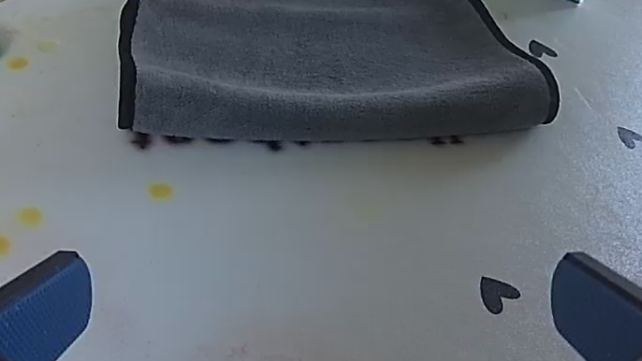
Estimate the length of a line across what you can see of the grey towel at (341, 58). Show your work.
Actual span ≈ 29.1 cm
Endpoints: (120, 49), (548, 67)
Span in the image = √((548 − 120)² + (67 − 49)²) = 428 px
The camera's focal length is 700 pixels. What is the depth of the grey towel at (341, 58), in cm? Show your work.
Depth = focal length × actual span / span in the image = 700 × 29.1 / 428 = 47.6 cm
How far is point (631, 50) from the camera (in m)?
0.606
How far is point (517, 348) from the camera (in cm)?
33.5
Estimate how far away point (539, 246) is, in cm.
39.5
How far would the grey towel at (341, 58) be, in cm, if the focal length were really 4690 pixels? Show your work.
Depth = focal length × actual span / span in the image = 4690 × 29.1 / 428 = 318.9 cm
